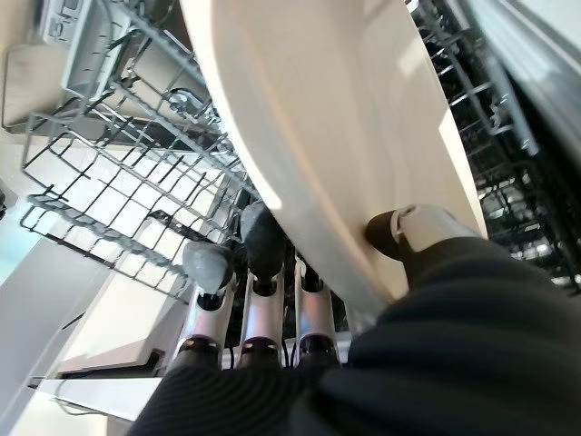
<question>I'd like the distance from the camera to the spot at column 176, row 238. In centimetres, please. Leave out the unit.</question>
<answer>55.4</answer>
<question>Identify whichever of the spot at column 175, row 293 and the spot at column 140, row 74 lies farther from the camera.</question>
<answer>spot at column 175, row 293</answer>
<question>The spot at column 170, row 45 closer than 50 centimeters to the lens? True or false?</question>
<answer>True.</answer>
